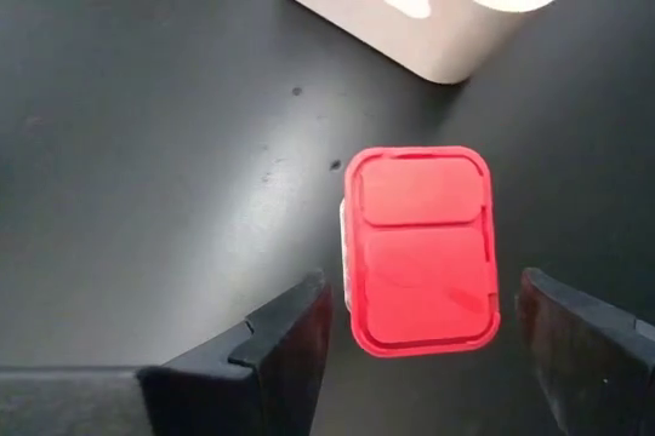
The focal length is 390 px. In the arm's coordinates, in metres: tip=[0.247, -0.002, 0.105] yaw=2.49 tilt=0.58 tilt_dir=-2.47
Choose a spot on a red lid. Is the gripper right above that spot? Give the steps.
Red lid: at (416, 219)
Going straight down, the gripper lands at: (413, 291)
Offset right in the image ≈ 0.001 m
Offset up in the image ≈ 0.022 m
Image right, in the arm's axes = (cos(yaw), sin(yaw)) = (cos(2.49), sin(2.49)) = (-0.795, 0.606)
Image up, in the arm's axes = (-sin(yaw), cos(yaw)) = (-0.606, -0.795)
Move = offset right × image right + offset up × image up = 0.001 × (-0.795, 0.606) + 0.022 × (-0.606, -0.795) = (-0.014, -0.017) m
New position = tip + move = (0.247, -0.002) + (-0.014, -0.017) = (0.233, -0.019) m
Distance to move = √((-0.014)² + (-0.017)²) = 0.022 m
Lined up (within 0.02 m)? 0.022 ≥ 0.02, so no
